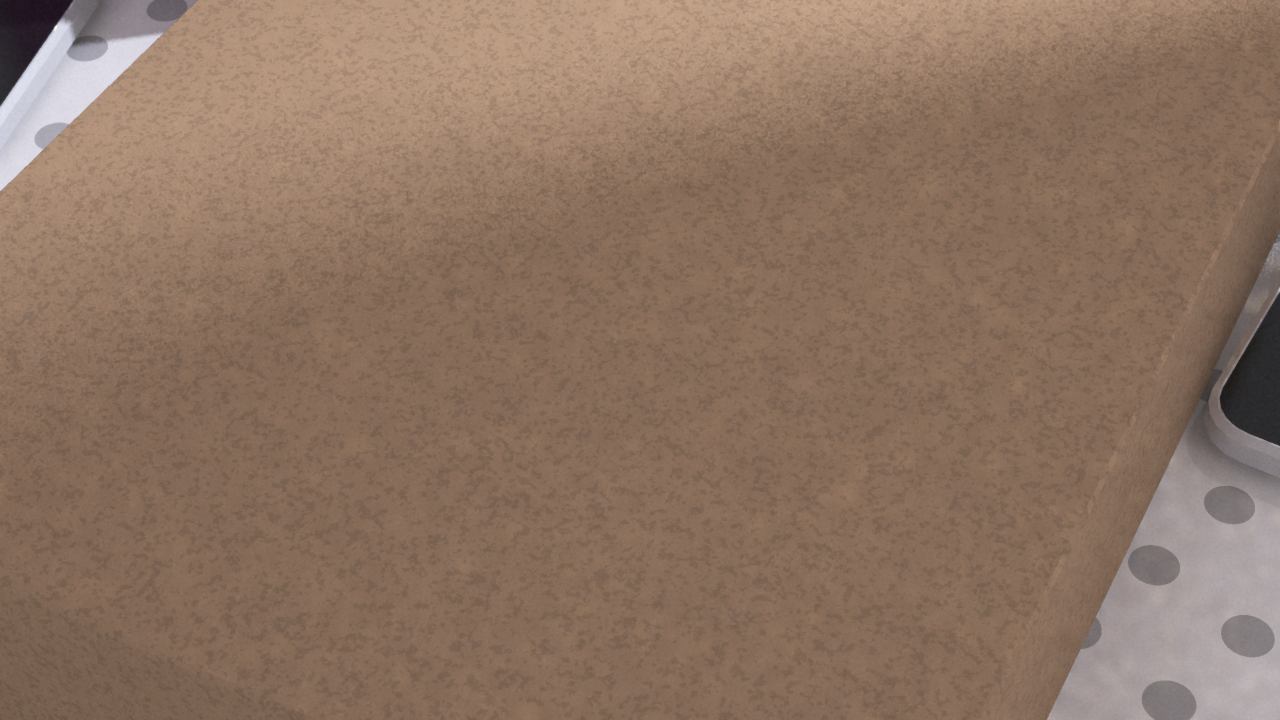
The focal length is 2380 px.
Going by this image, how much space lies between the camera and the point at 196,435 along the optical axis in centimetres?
40.6

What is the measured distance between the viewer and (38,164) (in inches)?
17.87

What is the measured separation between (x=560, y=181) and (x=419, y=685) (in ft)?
0.387

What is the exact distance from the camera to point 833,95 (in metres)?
0.466

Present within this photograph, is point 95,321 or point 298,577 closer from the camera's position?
point 298,577

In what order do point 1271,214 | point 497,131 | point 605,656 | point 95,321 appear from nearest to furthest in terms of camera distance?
point 605,656, point 95,321, point 497,131, point 1271,214

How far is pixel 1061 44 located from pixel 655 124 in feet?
0.278

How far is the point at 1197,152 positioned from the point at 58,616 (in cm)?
22.7

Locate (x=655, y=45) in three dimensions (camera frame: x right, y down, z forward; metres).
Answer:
(0.003, -0.063, 0.477)

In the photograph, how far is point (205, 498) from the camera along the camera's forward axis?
1.298 ft

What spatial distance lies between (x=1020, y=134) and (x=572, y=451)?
0.117m

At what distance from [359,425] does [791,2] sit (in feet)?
0.461

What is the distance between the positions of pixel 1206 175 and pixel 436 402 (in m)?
0.153

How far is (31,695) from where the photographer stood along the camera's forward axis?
16.00 inches

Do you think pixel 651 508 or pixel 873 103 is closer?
pixel 651 508

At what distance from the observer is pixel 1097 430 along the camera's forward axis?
404 millimetres

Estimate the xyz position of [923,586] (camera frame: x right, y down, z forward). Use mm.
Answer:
(46, 36, 382)

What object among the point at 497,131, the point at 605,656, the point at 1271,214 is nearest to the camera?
the point at 605,656

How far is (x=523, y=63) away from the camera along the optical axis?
47.4 cm

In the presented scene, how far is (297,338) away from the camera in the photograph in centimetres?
42.1

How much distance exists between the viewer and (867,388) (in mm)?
412

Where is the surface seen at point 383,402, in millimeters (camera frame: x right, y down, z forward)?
(-44, 7, 410)
